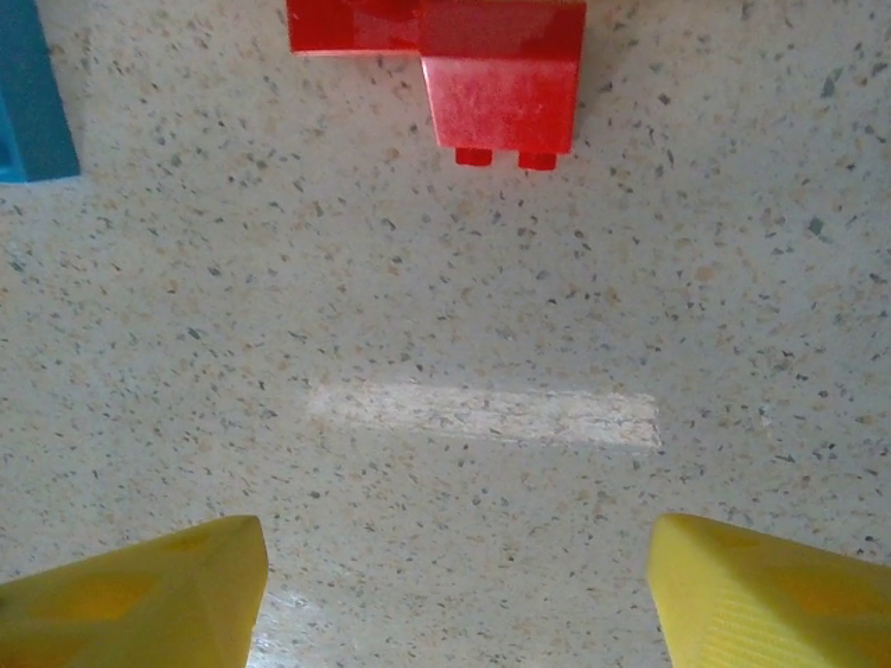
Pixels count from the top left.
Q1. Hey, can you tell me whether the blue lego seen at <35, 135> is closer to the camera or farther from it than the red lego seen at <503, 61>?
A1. farther

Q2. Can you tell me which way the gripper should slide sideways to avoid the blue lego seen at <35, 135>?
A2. right

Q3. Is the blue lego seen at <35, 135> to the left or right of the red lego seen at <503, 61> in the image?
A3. left

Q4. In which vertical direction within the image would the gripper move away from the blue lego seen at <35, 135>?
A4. down

